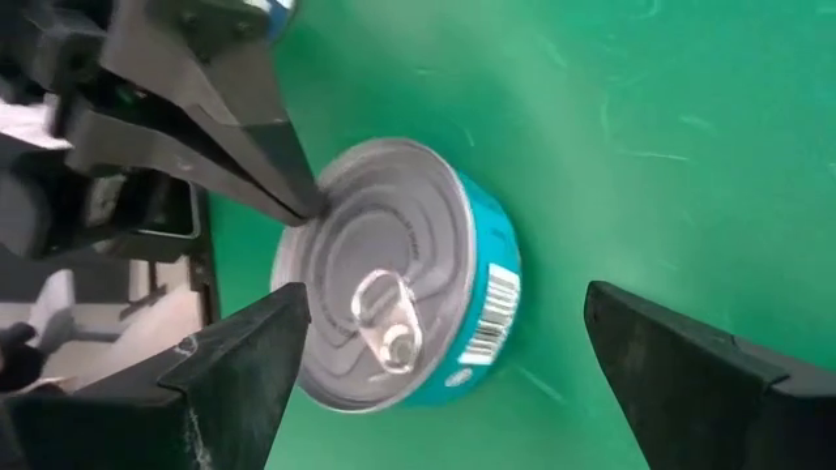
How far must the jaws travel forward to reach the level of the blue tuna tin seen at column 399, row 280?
About 2.2cm.
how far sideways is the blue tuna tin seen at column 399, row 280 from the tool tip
My estimate is 1.6cm to the left.
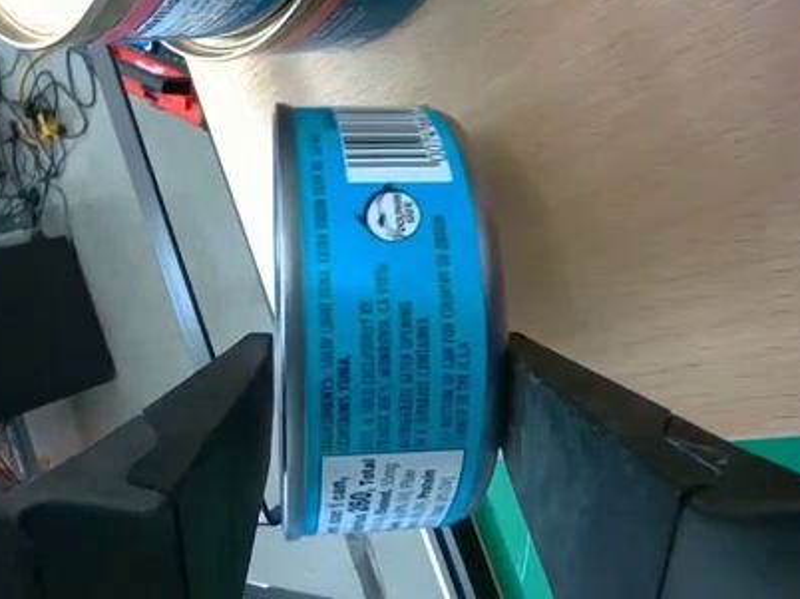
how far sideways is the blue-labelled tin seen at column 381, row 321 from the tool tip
My estimate is 0.2cm to the left.
